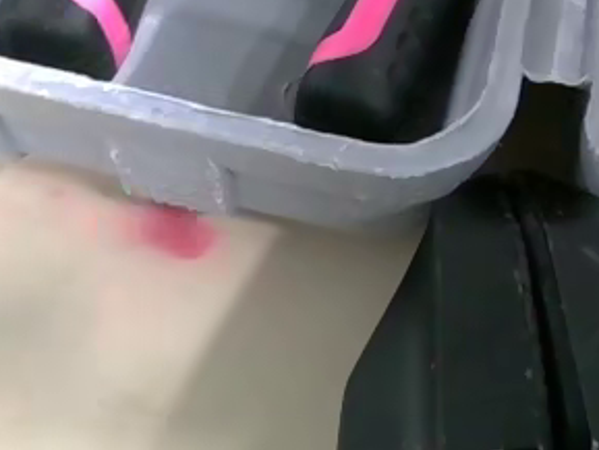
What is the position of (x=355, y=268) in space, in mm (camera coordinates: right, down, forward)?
(6, 5, 89)

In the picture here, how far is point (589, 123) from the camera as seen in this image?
0.262ft

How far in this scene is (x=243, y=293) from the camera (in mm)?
88

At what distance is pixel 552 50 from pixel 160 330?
0.166ft

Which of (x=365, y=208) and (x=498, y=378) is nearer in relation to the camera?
(x=498, y=378)

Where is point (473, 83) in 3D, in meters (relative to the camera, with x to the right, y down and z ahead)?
(0.019, -0.015, 0.085)

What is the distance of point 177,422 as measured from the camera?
0.083 metres

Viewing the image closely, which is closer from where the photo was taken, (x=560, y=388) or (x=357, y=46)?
(x=560, y=388)

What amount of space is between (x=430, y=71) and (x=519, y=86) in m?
0.010

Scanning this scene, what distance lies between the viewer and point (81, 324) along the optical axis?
0.284ft

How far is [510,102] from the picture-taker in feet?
0.272

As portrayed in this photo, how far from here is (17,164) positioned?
0.093 meters

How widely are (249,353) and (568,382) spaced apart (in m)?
0.036

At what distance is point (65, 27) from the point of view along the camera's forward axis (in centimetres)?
8.9

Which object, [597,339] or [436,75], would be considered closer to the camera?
[597,339]

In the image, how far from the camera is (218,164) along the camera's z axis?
0.085m

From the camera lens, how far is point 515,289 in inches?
2.78

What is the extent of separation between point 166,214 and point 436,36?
0.116 ft

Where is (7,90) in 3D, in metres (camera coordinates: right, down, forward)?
(-0.028, -0.013, 0.084)

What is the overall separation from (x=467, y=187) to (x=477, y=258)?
11 millimetres

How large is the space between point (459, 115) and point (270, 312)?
0.093 ft
